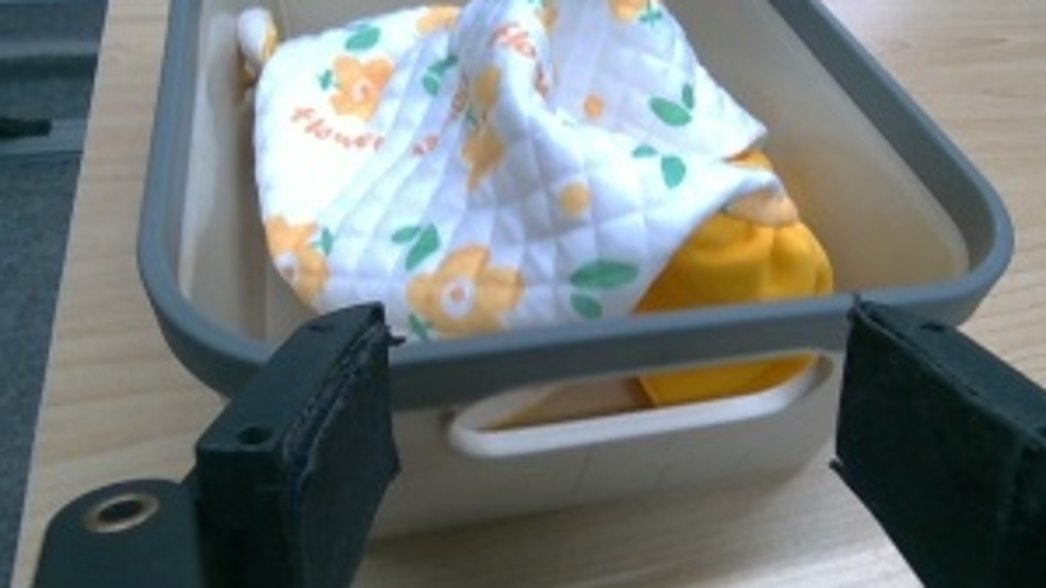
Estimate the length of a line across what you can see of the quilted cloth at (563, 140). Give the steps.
Real span ~ 14.9 cm
Endpoints: (259, 193), (741, 110)
Apparent span = sqrt((741 - 259)**2 + (193 - 110)**2) = 489 px
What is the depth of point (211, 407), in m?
0.224
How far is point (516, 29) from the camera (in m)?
0.184
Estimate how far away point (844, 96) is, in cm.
23.0
